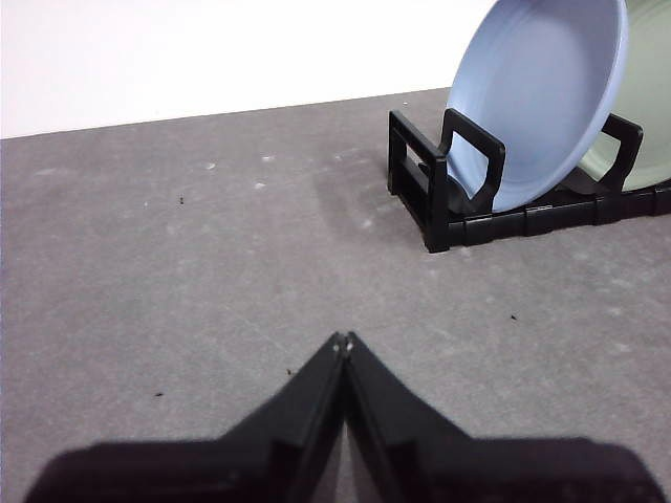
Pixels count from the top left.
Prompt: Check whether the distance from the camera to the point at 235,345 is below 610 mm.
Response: yes

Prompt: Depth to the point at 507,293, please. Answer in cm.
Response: The point at 507,293 sits about 33 cm away.

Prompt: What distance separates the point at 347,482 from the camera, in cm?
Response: Looks like 22 cm.

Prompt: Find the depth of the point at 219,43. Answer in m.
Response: About 0.66 m from the camera.

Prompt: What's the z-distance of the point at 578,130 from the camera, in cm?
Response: About 33 cm from the camera.

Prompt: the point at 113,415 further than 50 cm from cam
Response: no

